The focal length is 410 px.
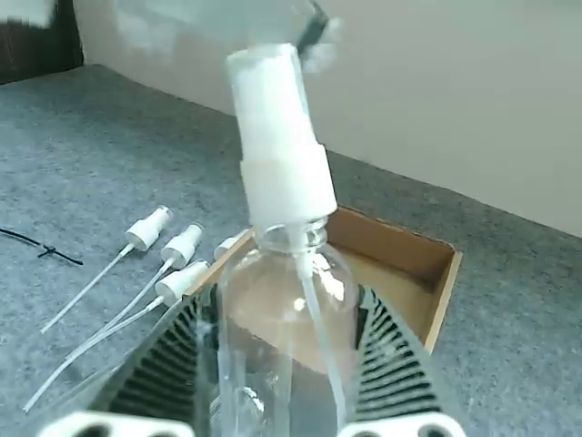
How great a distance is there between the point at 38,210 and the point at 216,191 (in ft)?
0.54

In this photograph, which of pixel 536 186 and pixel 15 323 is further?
pixel 536 186

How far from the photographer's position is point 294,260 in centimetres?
10.2

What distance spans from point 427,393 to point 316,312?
3.2 cm

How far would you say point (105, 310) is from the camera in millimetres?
299

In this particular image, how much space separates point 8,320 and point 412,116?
16.19 inches

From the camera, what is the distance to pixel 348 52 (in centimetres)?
45.6

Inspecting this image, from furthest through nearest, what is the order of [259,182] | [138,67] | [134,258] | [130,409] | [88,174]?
[138,67] → [88,174] → [134,258] → [259,182] → [130,409]

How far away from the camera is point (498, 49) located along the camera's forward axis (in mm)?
380

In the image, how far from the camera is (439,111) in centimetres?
43.6

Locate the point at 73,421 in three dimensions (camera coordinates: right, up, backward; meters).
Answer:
(-0.037, -0.033, -0.066)

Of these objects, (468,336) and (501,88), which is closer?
(468,336)

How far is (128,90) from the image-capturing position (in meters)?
0.62

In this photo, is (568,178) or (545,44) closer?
(545,44)

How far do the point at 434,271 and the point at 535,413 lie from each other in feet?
0.40

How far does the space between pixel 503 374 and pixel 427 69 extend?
0.965 ft

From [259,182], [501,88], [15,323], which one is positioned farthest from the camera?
[501,88]

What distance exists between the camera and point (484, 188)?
45.3cm

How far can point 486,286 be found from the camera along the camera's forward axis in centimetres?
35.6

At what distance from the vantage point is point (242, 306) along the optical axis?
10.4cm

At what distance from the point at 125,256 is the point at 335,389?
283 millimetres

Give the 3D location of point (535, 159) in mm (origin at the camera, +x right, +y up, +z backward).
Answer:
(233, 59, -411)

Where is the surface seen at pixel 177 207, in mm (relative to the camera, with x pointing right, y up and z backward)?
(-123, 12, -406)
